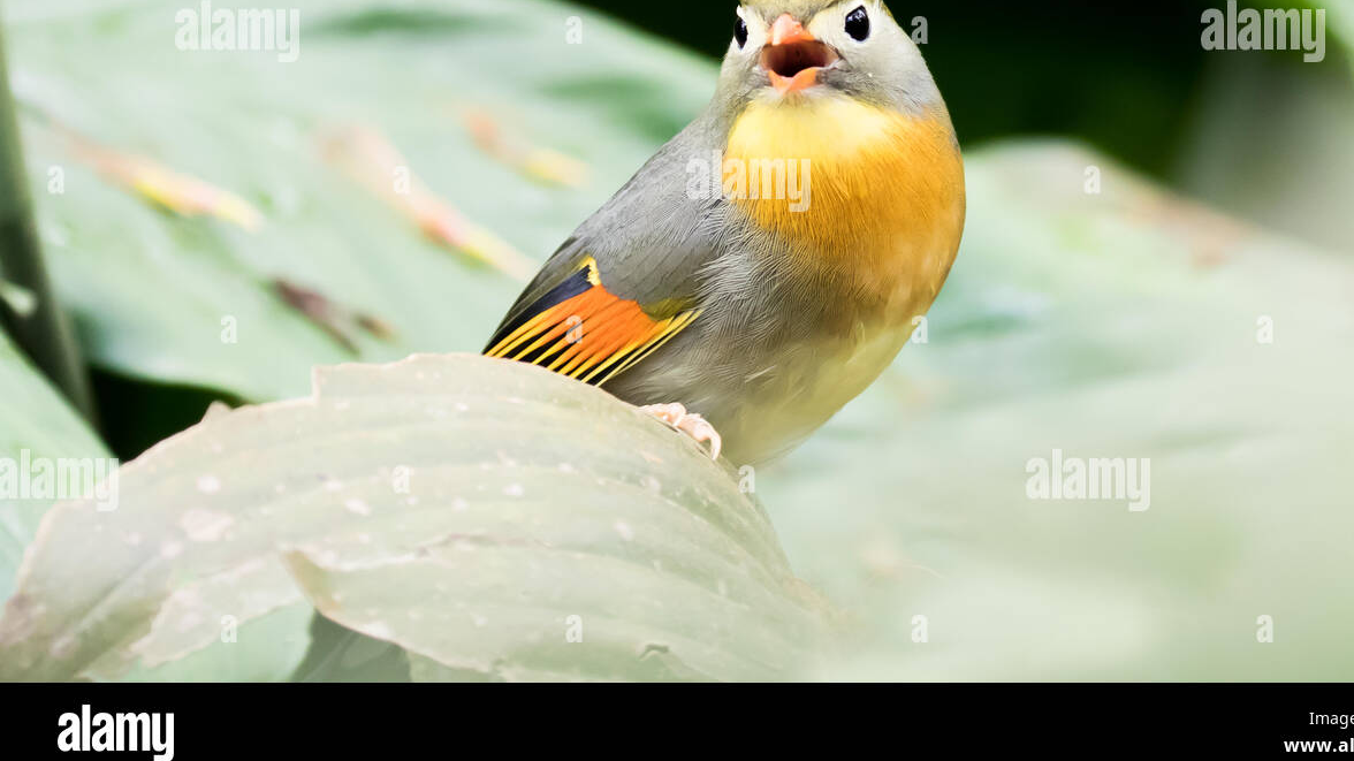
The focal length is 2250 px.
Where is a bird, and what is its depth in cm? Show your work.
Position in the image: (767, 230)
Edges: (641, 410), (902, 28)
Apparent span = √((902 - 641)² + (410 - 28)²) = 463 px
True span ≈ 7.3 cm
Distance from the camera = focal length × true span / apparent span = 2250 × 7.3 / 463 = 35.5 cm
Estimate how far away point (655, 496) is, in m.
0.294
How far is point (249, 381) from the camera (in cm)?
37.7
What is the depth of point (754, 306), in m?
0.353
